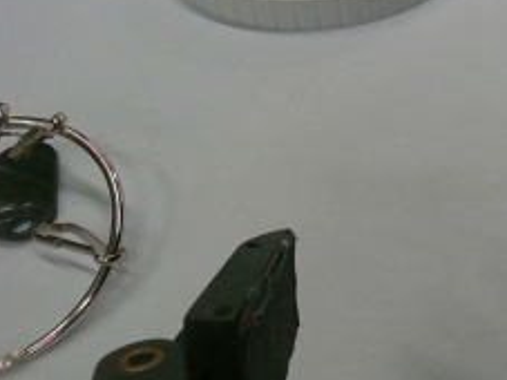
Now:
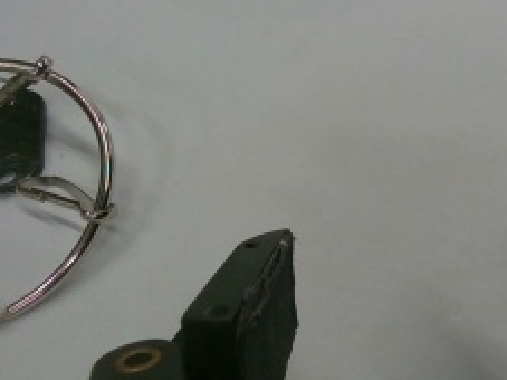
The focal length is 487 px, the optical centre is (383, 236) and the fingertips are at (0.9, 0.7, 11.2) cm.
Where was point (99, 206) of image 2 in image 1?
[111, 250]
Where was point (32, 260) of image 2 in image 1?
[48, 303]
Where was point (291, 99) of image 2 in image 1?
[289, 141]
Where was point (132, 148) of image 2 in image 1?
[140, 193]
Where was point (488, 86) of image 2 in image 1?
[476, 117]
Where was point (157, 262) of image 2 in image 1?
[166, 301]
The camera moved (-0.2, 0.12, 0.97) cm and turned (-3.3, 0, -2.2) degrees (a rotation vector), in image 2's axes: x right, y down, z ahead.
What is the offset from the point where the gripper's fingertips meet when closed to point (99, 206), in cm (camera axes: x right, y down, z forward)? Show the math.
Same point in image 1: (111, 250)
Lens distortion: small
With the camera's turn undone = (111, 250) rotated by (3.3, 0, 2.2) degrees = (111, 211)
Shift in x = 111 - 99 = 12 px
Pixels from centre = 111 - 383 = -272 px
Depth = (focal length × move right - pixels from centre × move ahead) / shift = (487 × (-0.2) - (-272) × 0.97) / 12 = (-97.4 - (-263.84)) / 12 = 166.44 / 12 = 13.9 cm
Right of the camera = (x - centre x) × depth / focal length = (99 - 383) × 13.9 / 487 = -8.1 cm
Down from the camera = (y - centre y) × depth / focal length = (206 - 236) × 13.9 / 487 = -0.9 cm
From the fingertips = (right, down, depth) - fingertips = (-8.1, -0.9, 13.9) - (0.9, 0.7, 11.2) = (-9.0, -1.6, 2.7) cm
Would closing now pinch that exact spot? no
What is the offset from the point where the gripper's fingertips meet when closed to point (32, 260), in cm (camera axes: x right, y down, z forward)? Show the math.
Same point in image 1: (48, 303)
Lens distortion: small
With the camera's turn undone = (48, 303) rotated by (3.3, 0, 2.2) degrees = (48, 262)
Shift in x = 48 - 32 = 16 px
Pixels from centre = 48 - 383 = -335 px
Depth = (focal length × move right - pixels from centre × move ahead) / shift = (487 × (-0.2) - (-335) × 0.97) / 16 = (-97.4 - (-324.95)) / 16 = 227.55 / 16 = 14.2 cm
Right of the camera = (x - centre x) × depth / focal length = (32 - 383) × 14.2 / 487 = -10.2 cm
Down from the camera = (y - centre y) × depth / focal length = (260 - 236) × 14.2 / 487 = 0.7 cm
From the fingertips = (right, down, depth) - fingertips = (-10.2, 0.7, 14.2) - (0.9, 0.7, 11.2) = (-11.1, 0.0, 3.0) cm
Would closing now pinch that exact spot? no
